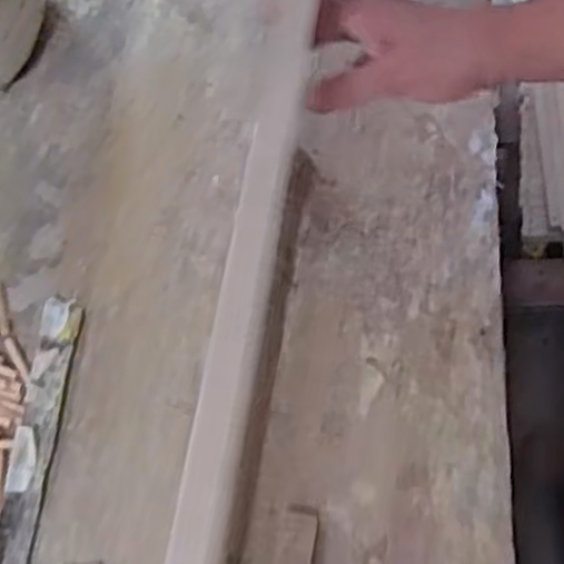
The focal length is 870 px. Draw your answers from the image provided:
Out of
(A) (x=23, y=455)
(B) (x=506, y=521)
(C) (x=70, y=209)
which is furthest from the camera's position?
(C) (x=70, y=209)

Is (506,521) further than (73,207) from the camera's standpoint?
No

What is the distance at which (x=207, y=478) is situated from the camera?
569 millimetres

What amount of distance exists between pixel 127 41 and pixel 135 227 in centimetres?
16.5

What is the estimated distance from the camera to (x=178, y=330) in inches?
23.89

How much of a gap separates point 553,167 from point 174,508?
811 mm

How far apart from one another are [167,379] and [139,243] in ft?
0.345

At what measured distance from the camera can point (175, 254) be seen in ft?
2.065

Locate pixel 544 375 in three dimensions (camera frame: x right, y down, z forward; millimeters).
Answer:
(386, 136, 1268)

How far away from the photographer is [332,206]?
620 mm

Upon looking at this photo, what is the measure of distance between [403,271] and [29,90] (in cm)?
33.5

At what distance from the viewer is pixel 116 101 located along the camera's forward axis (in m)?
0.683

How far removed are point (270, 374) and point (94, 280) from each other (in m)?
0.146

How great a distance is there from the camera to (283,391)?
0.582 meters

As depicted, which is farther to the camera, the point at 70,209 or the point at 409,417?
the point at 70,209

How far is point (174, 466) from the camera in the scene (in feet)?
1.890

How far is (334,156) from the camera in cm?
63.2

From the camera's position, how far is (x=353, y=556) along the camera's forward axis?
0.535 metres

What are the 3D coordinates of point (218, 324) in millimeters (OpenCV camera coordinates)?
(-42, 27, 605)

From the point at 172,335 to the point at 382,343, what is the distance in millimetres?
141

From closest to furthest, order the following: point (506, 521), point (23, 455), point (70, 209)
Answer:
point (506, 521) → point (23, 455) → point (70, 209)

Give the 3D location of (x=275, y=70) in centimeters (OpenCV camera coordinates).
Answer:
(-0.5, -16.6, 66.8)

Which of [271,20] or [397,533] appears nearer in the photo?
[397,533]
